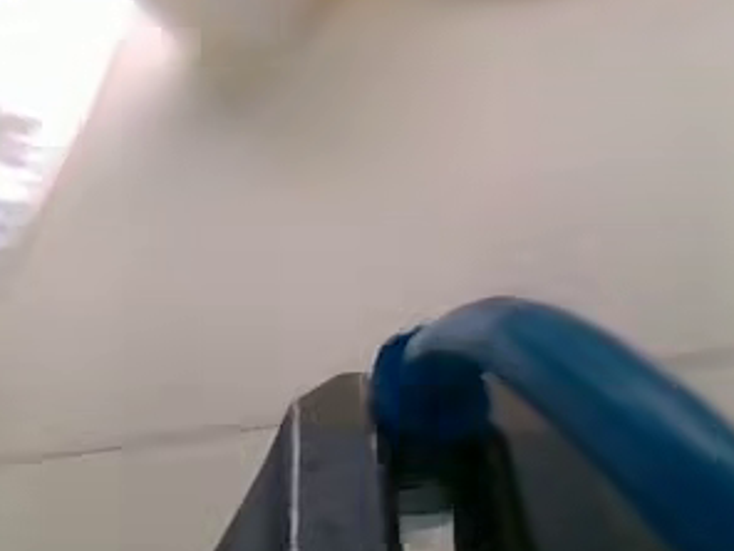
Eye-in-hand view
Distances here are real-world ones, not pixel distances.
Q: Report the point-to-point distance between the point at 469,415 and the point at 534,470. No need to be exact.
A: 8 mm
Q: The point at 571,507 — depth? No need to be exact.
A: 68 mm
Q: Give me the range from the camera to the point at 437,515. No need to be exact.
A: 84 mm
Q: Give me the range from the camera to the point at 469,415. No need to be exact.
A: 77 mm
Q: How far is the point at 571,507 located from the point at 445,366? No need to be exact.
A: 14 mm
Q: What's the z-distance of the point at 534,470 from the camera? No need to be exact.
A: 71 mm
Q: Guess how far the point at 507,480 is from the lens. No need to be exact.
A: 71 mm
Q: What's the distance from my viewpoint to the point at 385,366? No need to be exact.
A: 81 mm
